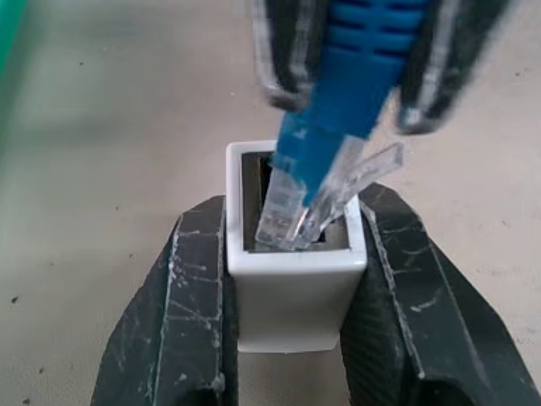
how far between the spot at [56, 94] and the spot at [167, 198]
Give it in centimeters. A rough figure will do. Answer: 4 centimeters
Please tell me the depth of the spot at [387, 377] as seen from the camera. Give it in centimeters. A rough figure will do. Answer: 6 centimeters
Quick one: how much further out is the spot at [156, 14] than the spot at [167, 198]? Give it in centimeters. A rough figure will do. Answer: 3 centimeters
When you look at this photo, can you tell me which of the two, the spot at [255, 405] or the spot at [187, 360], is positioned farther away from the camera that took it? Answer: The spot at [255, 405]
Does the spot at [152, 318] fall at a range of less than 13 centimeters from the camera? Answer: Yes
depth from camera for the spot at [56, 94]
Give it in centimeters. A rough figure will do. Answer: 12 centimeters
